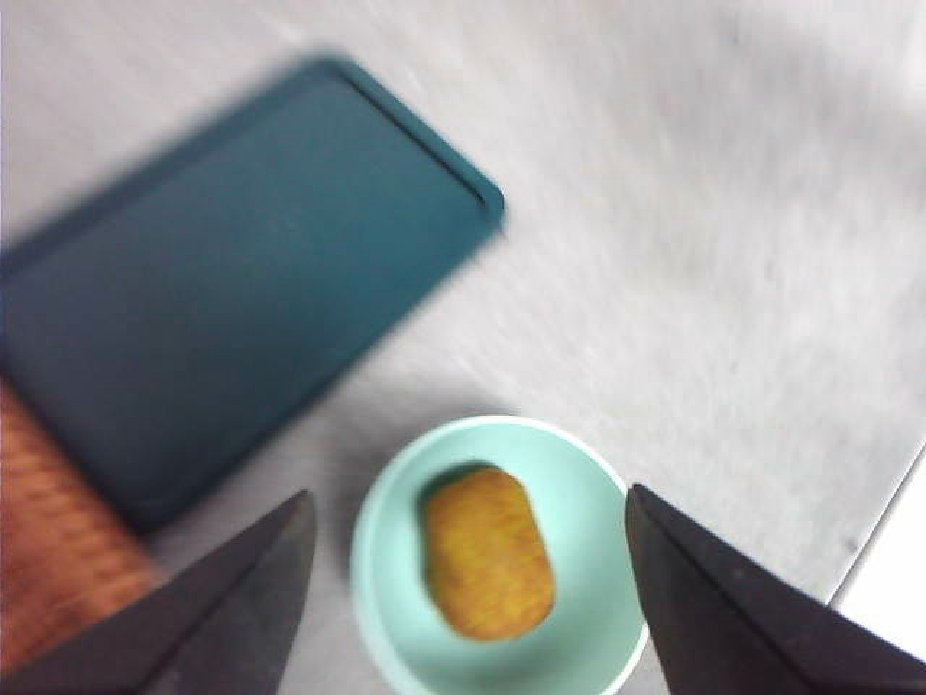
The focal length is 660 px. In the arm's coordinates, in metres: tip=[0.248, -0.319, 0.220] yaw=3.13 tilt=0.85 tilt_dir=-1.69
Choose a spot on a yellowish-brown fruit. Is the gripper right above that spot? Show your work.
Yellowish-brown fruit: at (489, 572)
Where the gripper would land: (425, 617)
Offset right in the picture ≈ 0.024 m
Offset up in the picture ≈ 0.013 m
Picture right, in the arm's axes = (cos(yaw), sin(yaw)) = (cos(3.13), sin(3.13)) = (-1.000, 0.012)
Picture up, in the arm's axes = (-sin(yaw), cos(yaw)) = (-0.012, -1.000)
Move = offset right × picture right + offset up × picture up = 0.024 × (-1.000, 0.012) + 0.013 × (-0.012, -1.000) = (-0.024, -0.013) m
New position = tip + move = (0.248, -0.319) + (-0.024, -0.013) = (0.224, -0.332) m
Length of the move = √((-0.024)² + (-0.013)²) = 0.027 m
Lined up (within 0.02 m)? 0.027 ≥ 0.02, so no
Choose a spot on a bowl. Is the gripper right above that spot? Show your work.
Bowl: at (583, 650)
Where the gripper would land: (425, 617)
Offset right in the picture ≈ 0.066 m
Offset up in the picture ≈ -0.014 m
Picture right, in the arm's axes = (cos(yaw), sin(yaw)) = (cos(3.13), sin(3.13)) = (-1.000, 0.012)
Picture up, in the arm's axes = (-sin(yaw), cos(yaw)) = (-0.012, -1.000)
Move = offset right × picture right + offset up × picture up = 0.066 × (-1.000, 0.012) + (-0.014) × (-0.012, -1.000) = (-0.066, 0.015) m
New position = tip + move = (0.248, -0.319) + (-0.066, 0.015) = (0.182, -0.304) m
Length of the move = √((-0.066)² + 0.015²) = 0.068 m
Lined up (within 0.02 m)? 0.068 ≥ 0.02, so no
